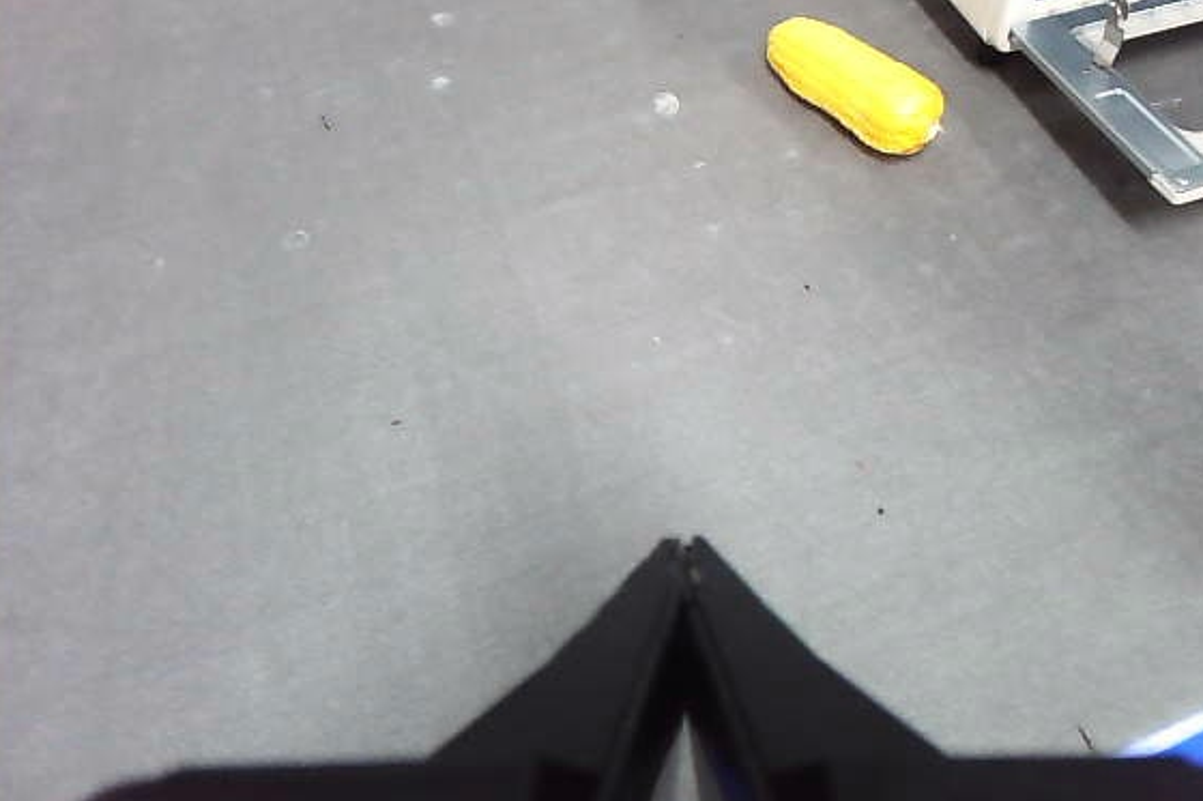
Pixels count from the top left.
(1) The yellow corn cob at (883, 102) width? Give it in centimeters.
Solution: 4.3 cm.
